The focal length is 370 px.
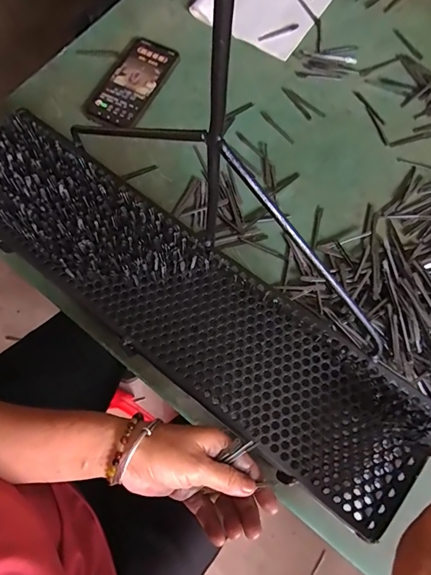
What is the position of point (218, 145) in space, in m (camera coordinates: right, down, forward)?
(0.001, -0.101, 0.282)

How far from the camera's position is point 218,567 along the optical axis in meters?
0.854

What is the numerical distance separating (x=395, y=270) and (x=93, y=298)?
1.198 feet

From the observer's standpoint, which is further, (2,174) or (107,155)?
(107,155)

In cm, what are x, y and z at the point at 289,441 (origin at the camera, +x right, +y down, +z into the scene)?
(7.1, 14.8, 34.9)

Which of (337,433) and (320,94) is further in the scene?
(320,94)

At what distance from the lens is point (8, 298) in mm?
1103

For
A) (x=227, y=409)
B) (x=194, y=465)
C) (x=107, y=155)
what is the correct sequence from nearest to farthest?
(x=194, y=465), (x=227, y=409), (x=107, y=155)

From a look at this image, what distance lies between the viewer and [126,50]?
0.604 metres

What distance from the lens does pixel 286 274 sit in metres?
0.485

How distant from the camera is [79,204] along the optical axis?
1.372 ft

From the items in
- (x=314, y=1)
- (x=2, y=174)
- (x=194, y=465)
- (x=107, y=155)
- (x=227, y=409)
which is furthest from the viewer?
(x=314, y=1)

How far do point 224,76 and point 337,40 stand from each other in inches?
19.83

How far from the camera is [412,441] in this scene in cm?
34.9

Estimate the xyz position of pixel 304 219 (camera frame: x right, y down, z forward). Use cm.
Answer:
(11.7, -8.8, 51.5)

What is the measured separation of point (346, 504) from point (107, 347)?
0.999ft

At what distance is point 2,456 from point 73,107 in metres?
0.491

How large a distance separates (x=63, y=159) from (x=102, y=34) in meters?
0.311

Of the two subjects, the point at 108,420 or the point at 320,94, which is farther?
the point at 320,94

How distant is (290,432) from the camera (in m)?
0.352

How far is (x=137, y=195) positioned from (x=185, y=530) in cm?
39.0

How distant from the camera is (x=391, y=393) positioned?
0.361 metres

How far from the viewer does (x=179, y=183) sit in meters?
0.533
